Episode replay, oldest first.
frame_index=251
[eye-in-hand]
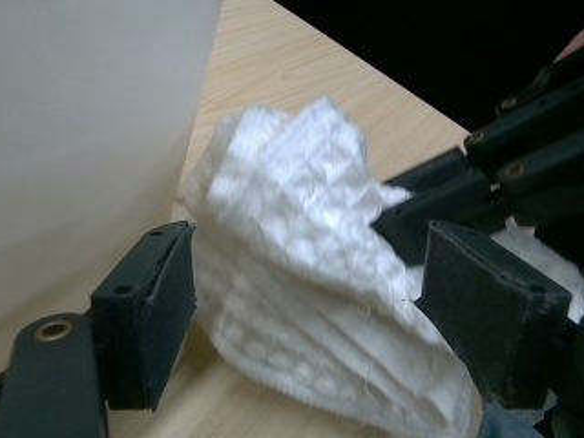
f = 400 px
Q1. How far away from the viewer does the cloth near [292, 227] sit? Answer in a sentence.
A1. Looking through the camera, the cloth near [292, 227] is about 12.6 centimeters away.

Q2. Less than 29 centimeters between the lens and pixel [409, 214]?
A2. Yes.

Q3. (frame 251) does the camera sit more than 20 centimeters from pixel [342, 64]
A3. Yes.

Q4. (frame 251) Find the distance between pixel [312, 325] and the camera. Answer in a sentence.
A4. The depth of pixel [312, 325] is 14.4 centimeters.

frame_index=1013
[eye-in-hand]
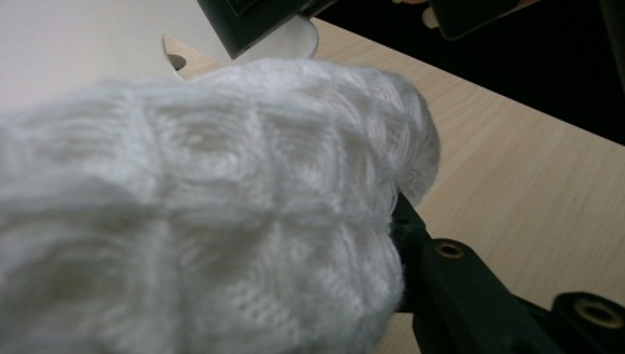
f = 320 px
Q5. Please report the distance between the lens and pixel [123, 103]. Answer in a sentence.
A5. Pixel [123, 103] is at a depth of 5.6 centimeters.

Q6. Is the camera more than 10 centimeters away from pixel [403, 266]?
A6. No.

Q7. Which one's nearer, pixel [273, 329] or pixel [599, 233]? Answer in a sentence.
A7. Between pixel [599, 233] and pixel [273, 329], the nearer to the camera turns out to be pixel [273, 329].

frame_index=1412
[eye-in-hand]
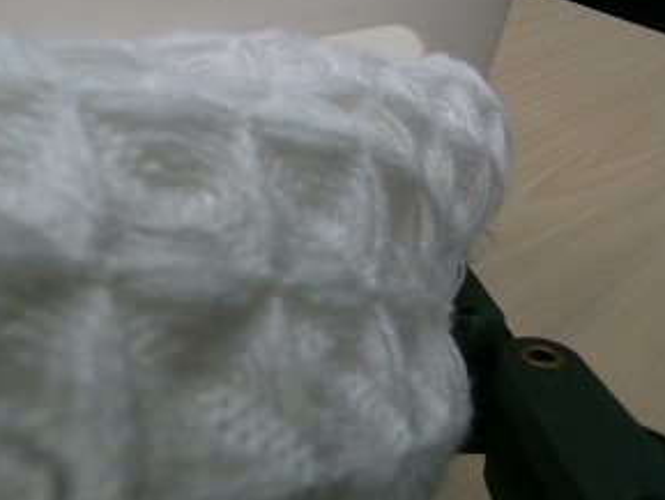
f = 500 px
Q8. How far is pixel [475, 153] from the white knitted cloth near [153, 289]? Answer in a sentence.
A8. distance from pixel [475, 153] to the white knitted cloth near [153, 289] is roughly 5.6 centimeters

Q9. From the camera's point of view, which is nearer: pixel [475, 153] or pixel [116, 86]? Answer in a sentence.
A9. Of pixel [475, 153] and pixel [116, 86], the camera is closer to pixel [116, 86].

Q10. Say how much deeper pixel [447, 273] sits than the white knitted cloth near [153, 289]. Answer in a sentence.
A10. In this image, pixel [447, 273] is behind the white knitted cloth near [153, 289] by roughly 2.9 centimeters.

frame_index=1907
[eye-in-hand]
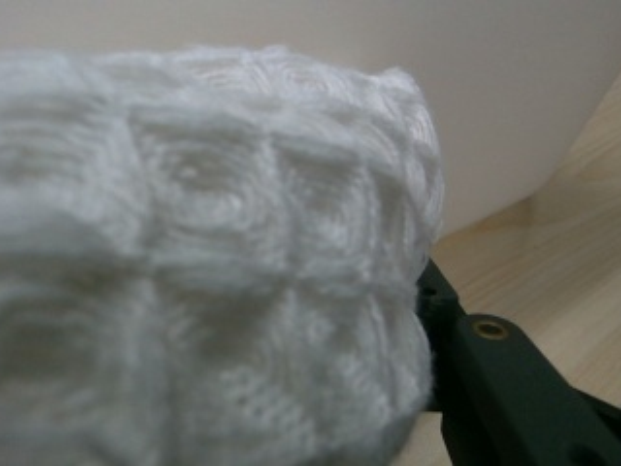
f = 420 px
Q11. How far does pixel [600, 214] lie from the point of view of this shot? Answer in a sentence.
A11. Pixel [600, 214] has a depth from the camera of 22.3 centimeters.

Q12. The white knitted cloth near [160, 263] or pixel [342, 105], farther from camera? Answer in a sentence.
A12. Between the white knitted cloth near [160, 263] and pixel [342, 105], the greater distance from the camera belongs to pixel [342, 105].

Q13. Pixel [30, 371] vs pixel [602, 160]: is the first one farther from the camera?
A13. No.

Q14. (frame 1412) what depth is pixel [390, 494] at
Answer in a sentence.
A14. From where the picture was taken, pixel [390, 494] is about 6.1 centimeters away.

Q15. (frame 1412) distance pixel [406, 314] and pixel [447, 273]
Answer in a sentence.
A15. Measured in 3D, the distance from pixel [406, 314] to pixel [447, 273] is 1.5 centimeters.

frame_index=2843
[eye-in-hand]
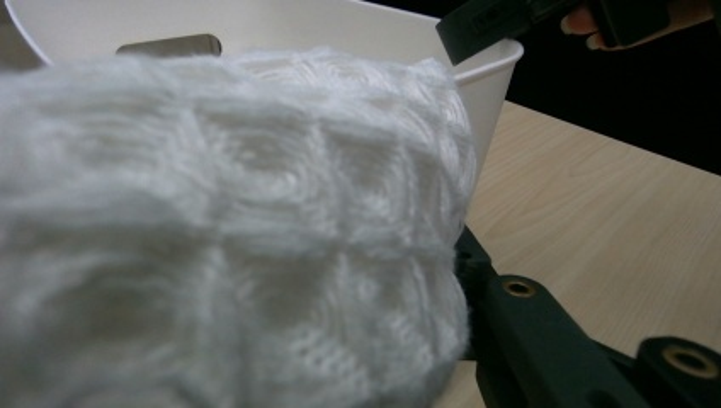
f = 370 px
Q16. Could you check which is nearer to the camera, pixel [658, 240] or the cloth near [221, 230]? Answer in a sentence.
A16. When pixel [658, 240] and the cloth near [221, 230] are compared by distance to the camera, the closer is the cloth near [221, 230].

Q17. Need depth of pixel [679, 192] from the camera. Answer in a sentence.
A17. The depth at pixel [679, 192] is 35.3 centimeters.

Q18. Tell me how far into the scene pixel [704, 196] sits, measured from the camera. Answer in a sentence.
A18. The depth at pixel [704, 196] is 35.1 centimeters.

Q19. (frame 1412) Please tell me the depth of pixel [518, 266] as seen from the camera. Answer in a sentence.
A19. The image puts pixel [518, 266] at a depth of 21.3 centimeters.

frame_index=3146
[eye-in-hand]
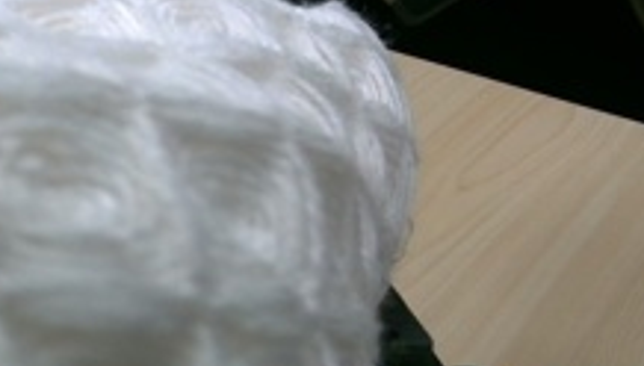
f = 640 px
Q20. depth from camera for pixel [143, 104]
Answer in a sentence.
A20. The distance from the camera to pixel [143, 104] comes out to 6.1 centimeters.

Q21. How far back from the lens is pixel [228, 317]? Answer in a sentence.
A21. The depth of pixel [228, 317] is 6.0 centimeters.

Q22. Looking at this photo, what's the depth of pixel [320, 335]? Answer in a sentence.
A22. The z-distance from the camera to pixel [320, 335] is 6.9 centimeters.

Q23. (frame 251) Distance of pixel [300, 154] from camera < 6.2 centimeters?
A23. No.

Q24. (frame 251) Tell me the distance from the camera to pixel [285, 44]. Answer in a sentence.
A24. Pixel [285, 44] appears at a camera distance of 40.8 centimeters.

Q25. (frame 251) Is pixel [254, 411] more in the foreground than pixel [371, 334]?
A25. No.

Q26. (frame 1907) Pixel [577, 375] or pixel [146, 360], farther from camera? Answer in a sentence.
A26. Between pixel [577, 375] and pixel [146, 360], the object deeper in the scene is pixel [577, 375].

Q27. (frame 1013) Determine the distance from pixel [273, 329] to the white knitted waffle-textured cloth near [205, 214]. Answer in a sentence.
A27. A straight line from pixel [273, 329] to the white knitted waffle-textured cloth near [205, 214] would be 2.2 centimeters long.

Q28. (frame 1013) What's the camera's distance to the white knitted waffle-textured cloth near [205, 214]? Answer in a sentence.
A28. The white knitted waffle-textured cloth near [205, 214] lies at roughly 5.1 centimeters from the camera.

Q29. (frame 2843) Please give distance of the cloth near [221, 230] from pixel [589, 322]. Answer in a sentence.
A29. The straight-line distance between the cloth near [221, 230] and pixel [589, 322] is 25.6 centimeters.

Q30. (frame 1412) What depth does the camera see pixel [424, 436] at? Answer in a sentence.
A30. Pixel [424, 436] has a depth from the camera of 6.5 centimeters.

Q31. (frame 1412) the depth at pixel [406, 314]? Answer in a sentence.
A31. The depth at pixel [406, 314] is 6.6 centimeters.

